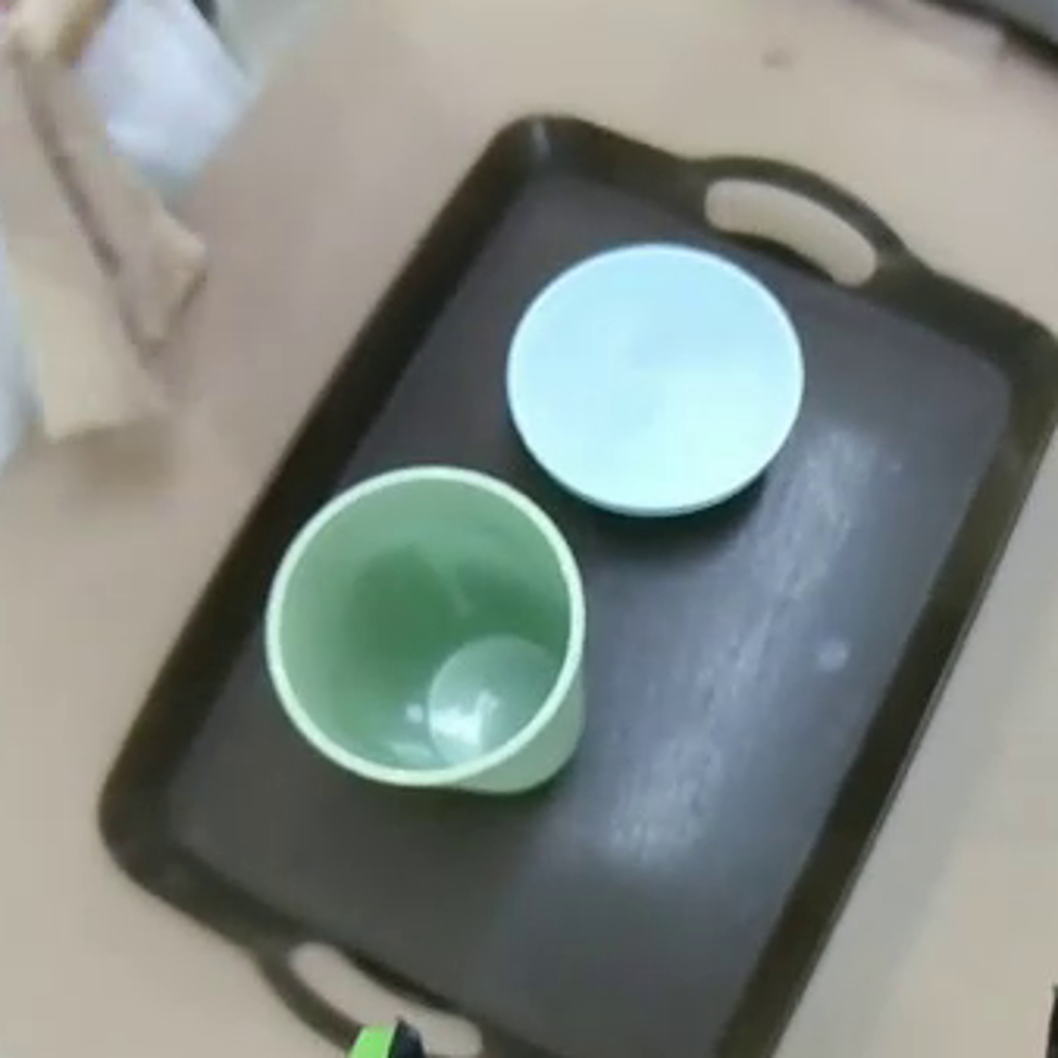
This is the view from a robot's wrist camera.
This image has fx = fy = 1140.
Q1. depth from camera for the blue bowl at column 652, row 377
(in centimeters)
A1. 43.3cm

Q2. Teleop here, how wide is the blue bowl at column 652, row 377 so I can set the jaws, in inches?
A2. 4.5in

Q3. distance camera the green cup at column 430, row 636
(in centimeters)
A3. 42.4cm

